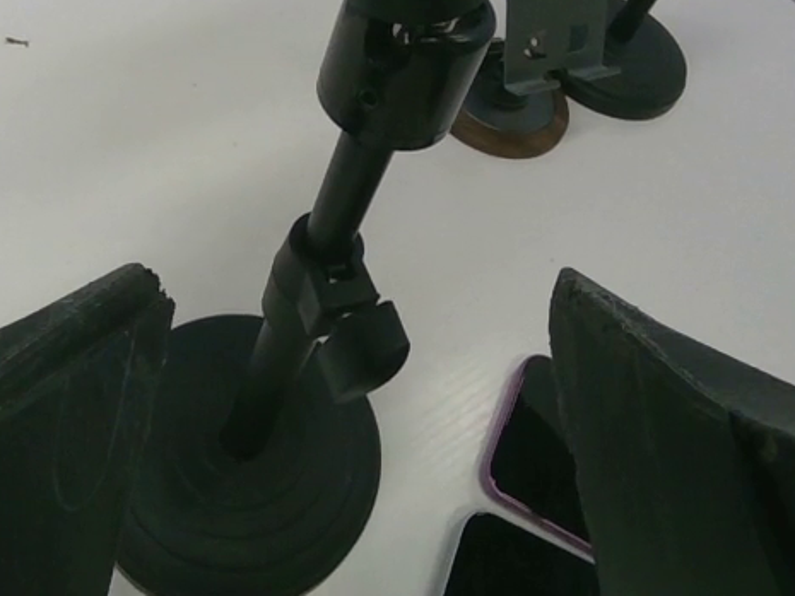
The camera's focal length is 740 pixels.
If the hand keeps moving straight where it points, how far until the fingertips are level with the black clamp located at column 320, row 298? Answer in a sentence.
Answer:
Projected onto the approach axis, the distance from the fingertips to the black clamp located at column 320, row 298 comes to 0.3 in.
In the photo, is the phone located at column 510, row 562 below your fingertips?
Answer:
Yes.
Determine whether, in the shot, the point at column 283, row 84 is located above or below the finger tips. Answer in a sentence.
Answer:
In the shot, the point at column 283, row 84 is above the finger tips.
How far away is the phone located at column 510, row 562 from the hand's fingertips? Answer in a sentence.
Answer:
Distance from the claw tips to the phone located at column 510, row 562 is estimated at 7.6 in.
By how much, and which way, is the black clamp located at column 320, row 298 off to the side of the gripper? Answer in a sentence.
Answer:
To be in line with the black clamp located at column 320, row 298, the fingertips should slide 0.3 in to the left.
